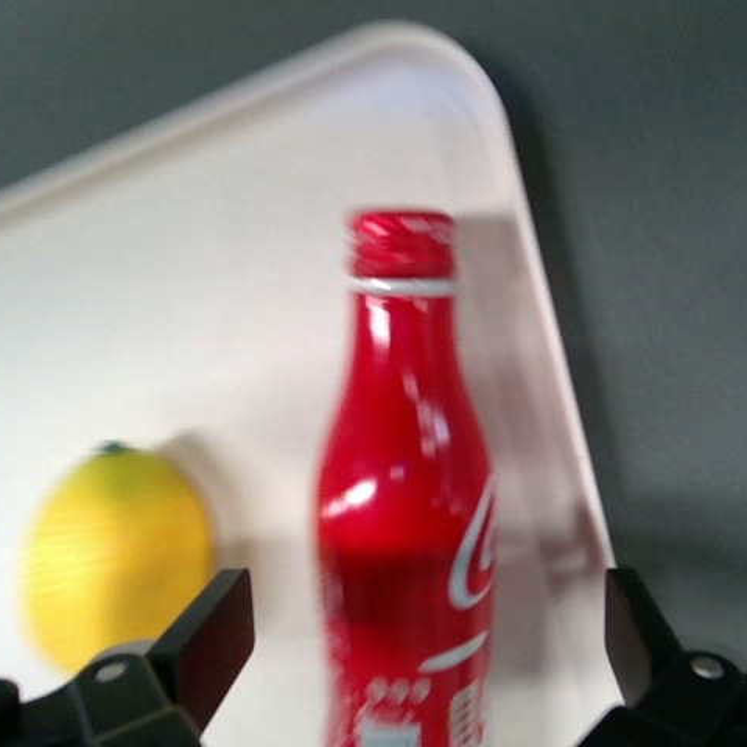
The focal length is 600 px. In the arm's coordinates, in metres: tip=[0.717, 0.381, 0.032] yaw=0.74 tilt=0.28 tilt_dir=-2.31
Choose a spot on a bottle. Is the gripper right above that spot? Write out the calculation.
Bottle: at (406, 494)
Where the gripper would land: (422, 580)
Error right in the image ≈ -0.002 m
Error up in the image ≈ 0.025 m
Image right, in the arm's axes = (cos(yaw), sin(yaw)) = (cos(0.74), sin(0.74)) = (0.738, 0.674)
Image up, in the arm's axes = (-sin(yaw), cos(yaw)) = (-0.674, 0.738)
Move = error right × image right + error up × image up = -0.002 × (0.738, 0.674) + 0.025 × (-0.674, 0.738) = (-0.018, 0.017) m
Target = tip + move = (0.717, 0.381) + (-0.018, 0.017) = (0.699, 0.398) m
Distance to move = √((-0.018)² + 0.017²) = 0.025 m
Lined up (within 0.02 m)? 0.025 ≥ 0.02, so no
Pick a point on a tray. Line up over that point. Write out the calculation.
Tray: at (150, 291)
Where the gripper would land: (422, 580)
Error right in the image ≈ -0.114 m
Error up in the image ≈ 0.076 m
Image right, in the arm's axes = (cos(yaw), sin(yaw)) = (cos(0.74), sin(0.74)) = (0.738, 0.674)
Image up, in the arm's axes = (-sin(yaw), cos(yaw)) = (-0.674, 0.738)
Move = error right × image right + error up × image up = -0.114 × (0.738, 0.674) + 0.076 × (-0.674, 0.738) = (-0.135, -0.021) m
Target = tip + move = (0.717, 0.381) + (-0.135, -0.021) = (0.582, 0.360) m
Distance to move = √((-0.135)² + (-0.021)²) = 0.137 m
Lined up already (within 0.02 m)? 0.137 ≥ 0.02, so no
